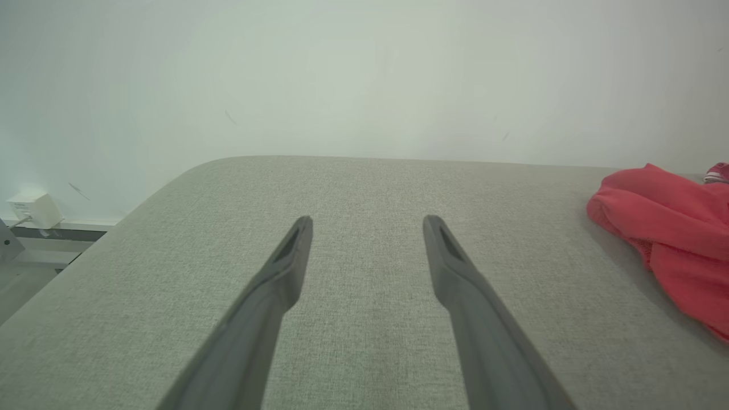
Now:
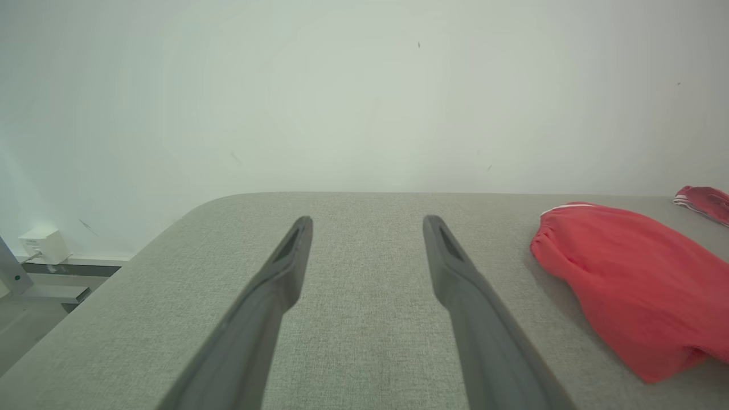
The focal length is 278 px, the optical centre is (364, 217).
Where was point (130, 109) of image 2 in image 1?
[114, 59]
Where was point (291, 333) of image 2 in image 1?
[292, 314]
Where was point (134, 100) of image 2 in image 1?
[117, 49]
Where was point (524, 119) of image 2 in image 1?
[551, 81]
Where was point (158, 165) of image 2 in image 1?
[147, 124]
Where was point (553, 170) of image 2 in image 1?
[576, 140]
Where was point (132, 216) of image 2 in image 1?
[123, 180]
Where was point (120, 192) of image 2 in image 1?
[108, 154]
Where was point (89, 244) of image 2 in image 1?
[80, 209]
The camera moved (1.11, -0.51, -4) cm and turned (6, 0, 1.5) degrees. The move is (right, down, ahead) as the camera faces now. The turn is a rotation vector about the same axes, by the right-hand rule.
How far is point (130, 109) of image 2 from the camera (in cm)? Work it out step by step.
Match in image 1: (114, 59)
Lens distortion: too large to triangulate
Depth ≈ 60.6 cm
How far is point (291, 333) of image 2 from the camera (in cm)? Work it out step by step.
Match in image 1: (292, 314)
Lens distortion: small
With the camera's turn undone = (292, 314) rotated by (-6, 0, -1.5) degrees = (292, 350)
Shift in y = 350 - 333 = 17 px
Pixels from centre = 350 - 217 = 133 px
Depth = (focal length × move down - pixels from centre × move ahead) / shift = (278 × (-0.51) - 133 × (-4)) / 17 = (-141.78 - (-532)) / 17 = 390.22 / 17 = 23.0 cm
